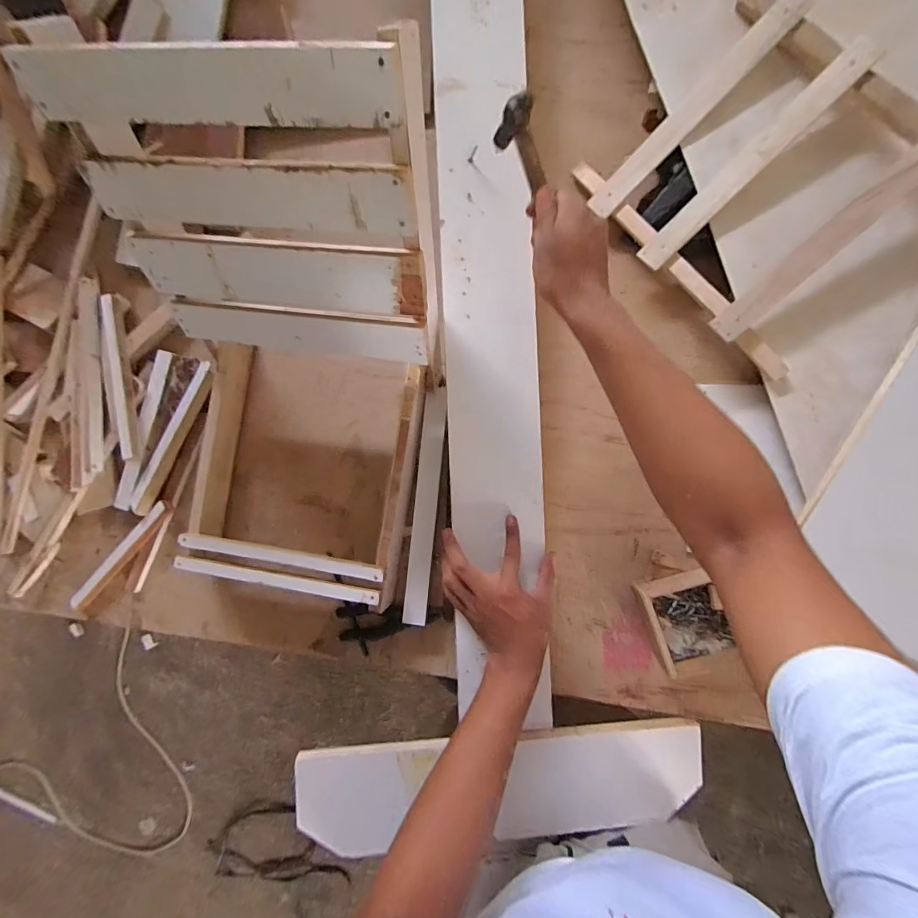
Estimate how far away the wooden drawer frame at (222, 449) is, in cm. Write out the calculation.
Opposite edges: (415, 366), (375, 611)
True size ≈ 34.8 cm
Apparent size = √((415 − 375)² + (611 − 366)²) = 248 px
Focal length ≈ 410 px
Depth = focal length × true size ÷ apparent size = 410 × 34.8 ÷ 248 = 57.5 cm
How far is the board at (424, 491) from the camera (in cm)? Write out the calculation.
Opposite edges: (439, 387), (412, 626)
True size ≈ 32.8 cm
Apparent size = √((439 − 412)² + (626 − 387)²) = 241 px
Depth = focal length × true size ÷ apparent size = 410 × 32.8 ÷ 241 = 55.8 cm
